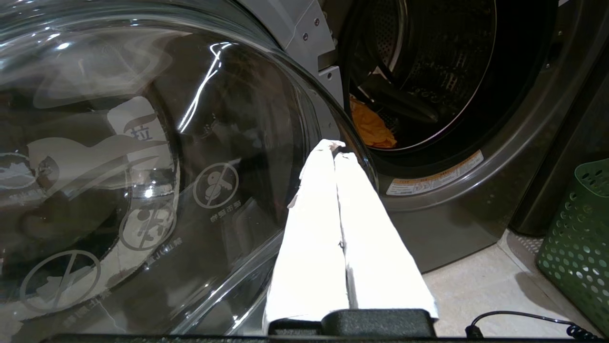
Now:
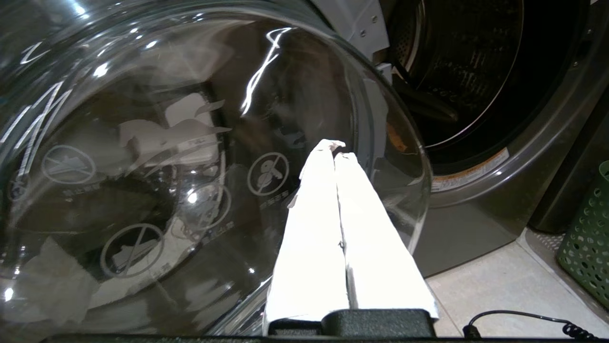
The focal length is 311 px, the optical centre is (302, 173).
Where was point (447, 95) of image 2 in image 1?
[429, 95]
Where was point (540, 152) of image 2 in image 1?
[515, 154]
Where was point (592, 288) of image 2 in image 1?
[569, 292]
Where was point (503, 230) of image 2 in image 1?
[484, 232]
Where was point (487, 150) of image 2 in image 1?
[462, 152]
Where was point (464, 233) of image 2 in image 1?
[440, 236]
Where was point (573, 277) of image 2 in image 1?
[551, 281]
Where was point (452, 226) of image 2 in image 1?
[427, 228]
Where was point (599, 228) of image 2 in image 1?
[574, 233]
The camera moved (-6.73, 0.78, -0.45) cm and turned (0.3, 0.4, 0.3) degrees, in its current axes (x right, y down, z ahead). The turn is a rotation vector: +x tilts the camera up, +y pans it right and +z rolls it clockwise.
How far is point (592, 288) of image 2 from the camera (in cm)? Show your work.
Match in image 1: (569, 292)
Lens distortion: too large to triangulate
Depth: about 76.3 cm
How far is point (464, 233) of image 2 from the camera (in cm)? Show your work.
Match in image 1: (440, 236)
Lens distortion: small
With the camera's turn undone = (440, 236) rotated by (-0.3, -0.4, -0.3) degrees = (438, 237)
Parallax in x = 438 - 464 = -26 px
Pixels from centre = 438 - 302 = 136 px
Depth = (focal length * move right - pixels from centre * move ahead) / parallax = (311 * (-6.73) - 136 * (-0.45)) / (-26) = (-2093.03 - (-61.2)) / (-26) = -2031.83 / (-26) = 78.1 cm
